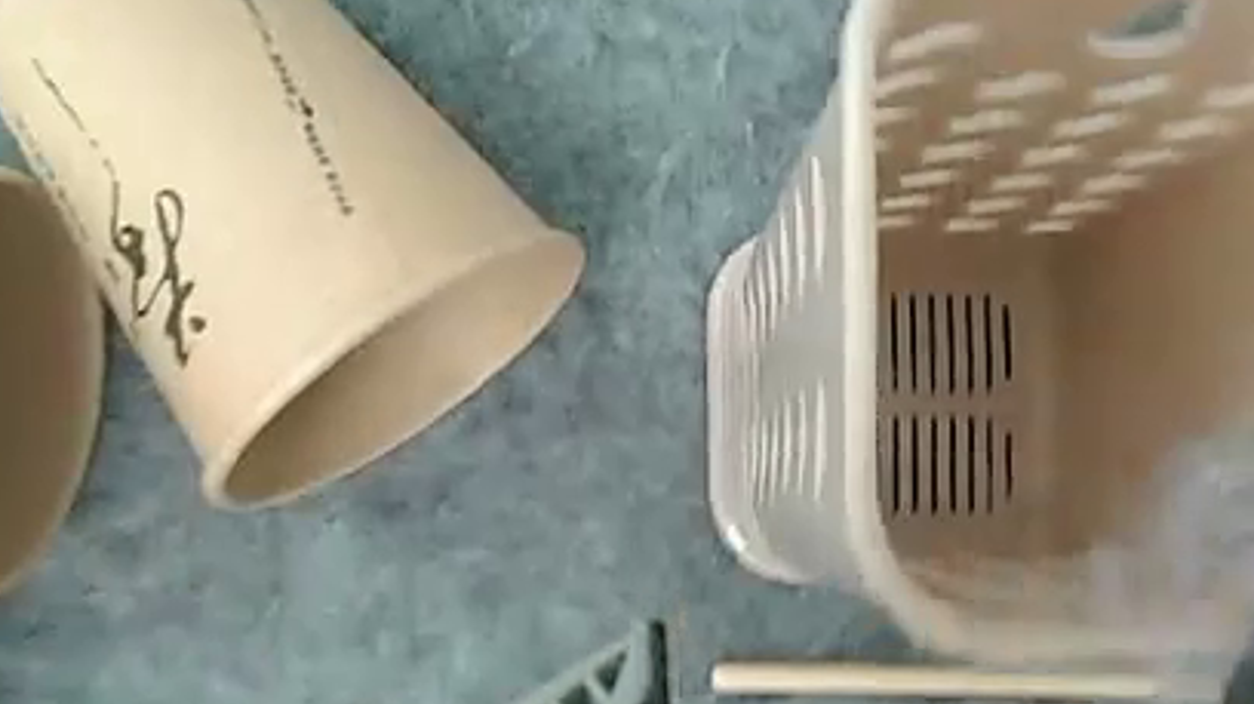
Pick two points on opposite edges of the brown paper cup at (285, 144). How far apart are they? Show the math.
Actual span: about 5.5 cm
Edge pixels: (87, 253), (402, 81)
Apparent span = sqrt((402 - 87)^2 + (253 - 81)^2) = 359 px
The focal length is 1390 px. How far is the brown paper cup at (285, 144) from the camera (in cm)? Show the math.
Depth = focal length * actual span / apparent span = 1390 * 5.5 / 359 = 21.3 cm
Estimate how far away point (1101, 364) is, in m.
0.255
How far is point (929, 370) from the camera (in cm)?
27.3
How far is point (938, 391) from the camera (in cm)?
27.3
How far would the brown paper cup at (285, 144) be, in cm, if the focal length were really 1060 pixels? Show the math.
Depth = focal length * actual span / apparent span = 1060 * 5.5 / 359 = 16.2 cm
